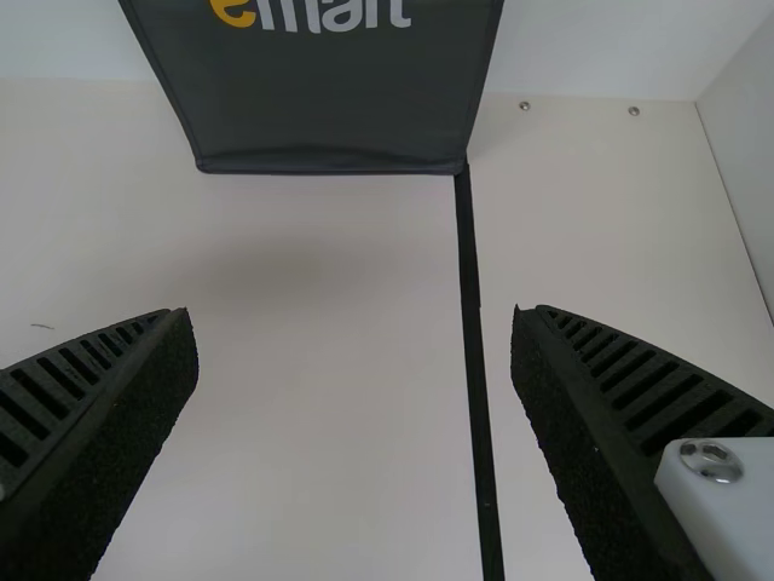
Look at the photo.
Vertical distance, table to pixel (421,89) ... 0.12 m
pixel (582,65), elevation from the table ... 0.05 m
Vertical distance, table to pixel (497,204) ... 0.00 m
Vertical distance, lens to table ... 0.43 m
